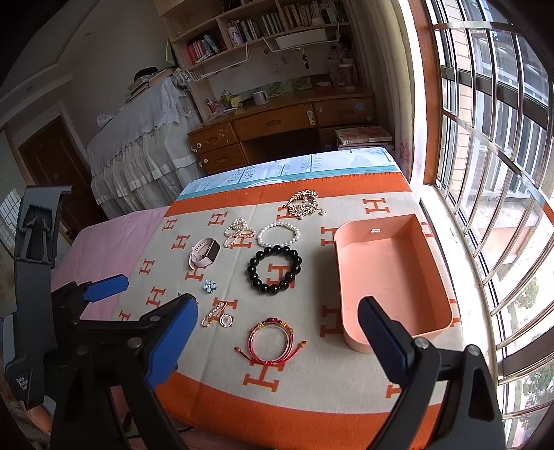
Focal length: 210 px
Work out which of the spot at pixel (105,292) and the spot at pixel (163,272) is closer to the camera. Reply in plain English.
It's the spot at pixel (105,292).
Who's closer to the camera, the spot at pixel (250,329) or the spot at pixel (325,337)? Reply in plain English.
The spot at pixel (325,337) is in front.
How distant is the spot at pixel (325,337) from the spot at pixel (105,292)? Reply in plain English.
Roughly 260 mm.
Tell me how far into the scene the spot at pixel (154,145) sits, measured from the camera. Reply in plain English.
Maybe 1240 mm.
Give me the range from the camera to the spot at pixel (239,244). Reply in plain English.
It's 404 mm away.
